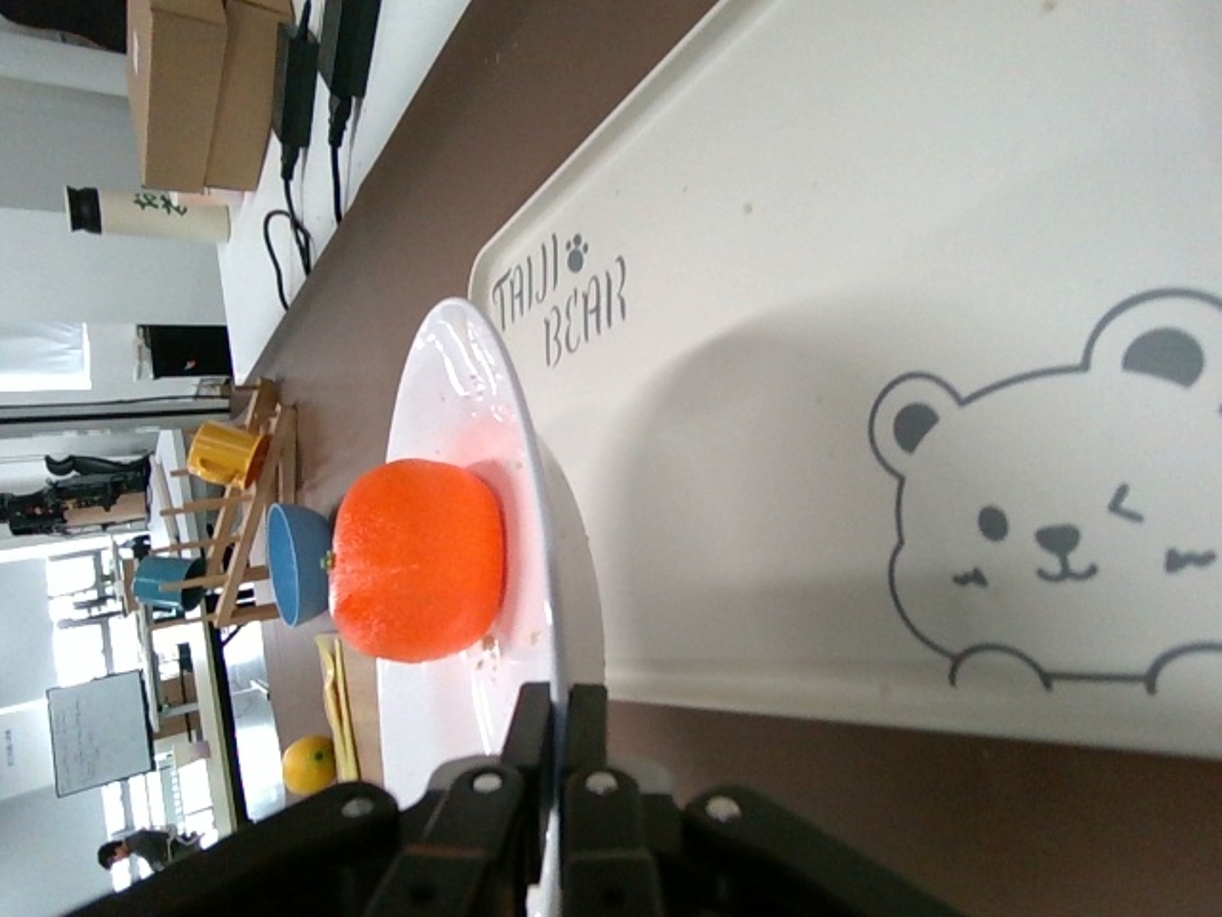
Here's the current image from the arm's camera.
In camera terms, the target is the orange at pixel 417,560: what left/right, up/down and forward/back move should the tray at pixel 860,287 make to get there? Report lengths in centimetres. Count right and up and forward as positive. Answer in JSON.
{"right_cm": -14.2, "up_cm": -8.8, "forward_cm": -1.7}
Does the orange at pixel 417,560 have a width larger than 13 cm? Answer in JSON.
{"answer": false}
